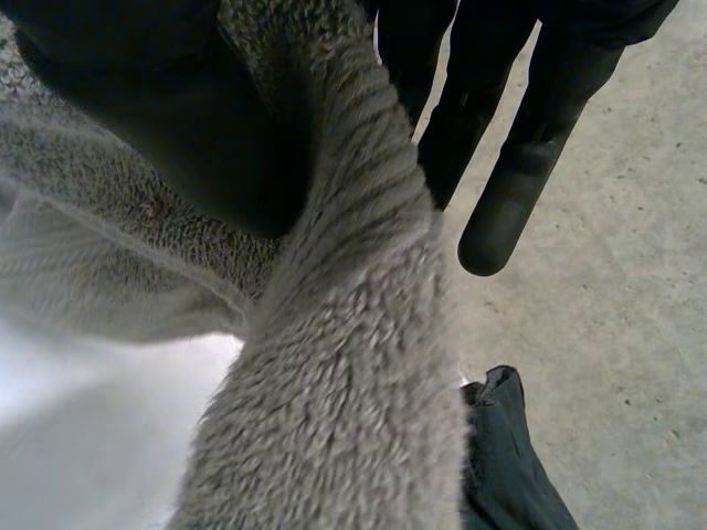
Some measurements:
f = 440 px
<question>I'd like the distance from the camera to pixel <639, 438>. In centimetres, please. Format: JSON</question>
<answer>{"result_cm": 66.3}</answer>
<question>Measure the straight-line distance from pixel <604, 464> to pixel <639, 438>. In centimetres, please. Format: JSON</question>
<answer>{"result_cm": 6.9}</answer>
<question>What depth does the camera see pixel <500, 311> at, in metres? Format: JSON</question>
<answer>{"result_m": 0.727}</answer>
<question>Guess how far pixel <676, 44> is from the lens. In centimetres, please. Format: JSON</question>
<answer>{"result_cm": 56.9}</answer>
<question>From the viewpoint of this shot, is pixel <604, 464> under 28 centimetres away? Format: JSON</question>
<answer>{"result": false}</answer>
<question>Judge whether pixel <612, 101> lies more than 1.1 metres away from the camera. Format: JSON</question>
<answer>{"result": false}</answer>
